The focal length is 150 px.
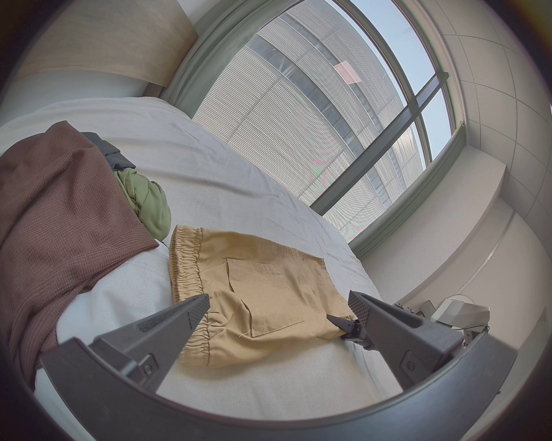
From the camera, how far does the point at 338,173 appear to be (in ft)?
4.454

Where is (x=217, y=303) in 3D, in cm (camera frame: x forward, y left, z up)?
(14.5, 6.4, -9.0)

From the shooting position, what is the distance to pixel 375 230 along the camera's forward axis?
1.607 m

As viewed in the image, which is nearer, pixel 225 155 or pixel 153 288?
pixel 153 288

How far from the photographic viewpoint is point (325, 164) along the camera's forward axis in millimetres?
1269

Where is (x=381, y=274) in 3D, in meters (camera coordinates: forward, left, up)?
(1.604, -1.367, -0.687)

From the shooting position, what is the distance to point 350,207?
1506mm

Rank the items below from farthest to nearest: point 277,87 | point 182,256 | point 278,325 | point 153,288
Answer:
point 277,87 > point 278,325 > point 182,256 > point 153,288

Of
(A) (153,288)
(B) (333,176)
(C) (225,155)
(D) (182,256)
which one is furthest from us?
(B) (333,176)

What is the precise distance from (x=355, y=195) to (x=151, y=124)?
1.651 metres

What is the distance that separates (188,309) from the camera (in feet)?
0.216

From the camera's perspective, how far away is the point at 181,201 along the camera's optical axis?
272 millimetres

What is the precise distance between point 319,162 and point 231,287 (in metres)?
1.305

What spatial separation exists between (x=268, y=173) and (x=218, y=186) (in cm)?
83.9

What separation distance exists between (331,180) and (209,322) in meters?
1.486

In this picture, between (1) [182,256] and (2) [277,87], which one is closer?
(1) [182,256]

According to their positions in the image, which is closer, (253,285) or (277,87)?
(253,285)

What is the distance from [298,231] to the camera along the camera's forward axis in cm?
61.7

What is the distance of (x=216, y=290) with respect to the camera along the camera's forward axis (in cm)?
15.6

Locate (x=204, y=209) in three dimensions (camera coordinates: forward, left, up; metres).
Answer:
(0.307, 0.154, 0.026)

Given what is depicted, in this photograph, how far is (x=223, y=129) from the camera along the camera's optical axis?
92.5 cm

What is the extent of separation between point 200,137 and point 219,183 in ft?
1.301

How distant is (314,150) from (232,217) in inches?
42.99
